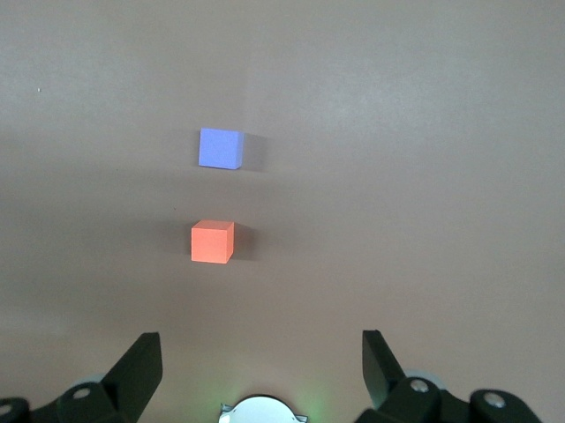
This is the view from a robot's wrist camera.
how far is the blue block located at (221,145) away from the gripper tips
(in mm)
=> 430
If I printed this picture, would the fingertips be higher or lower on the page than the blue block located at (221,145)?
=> lower
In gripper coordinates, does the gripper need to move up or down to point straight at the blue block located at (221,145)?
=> up
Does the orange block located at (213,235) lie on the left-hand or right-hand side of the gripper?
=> left
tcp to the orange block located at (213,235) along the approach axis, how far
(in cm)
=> 42.3
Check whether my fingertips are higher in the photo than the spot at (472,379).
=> yes
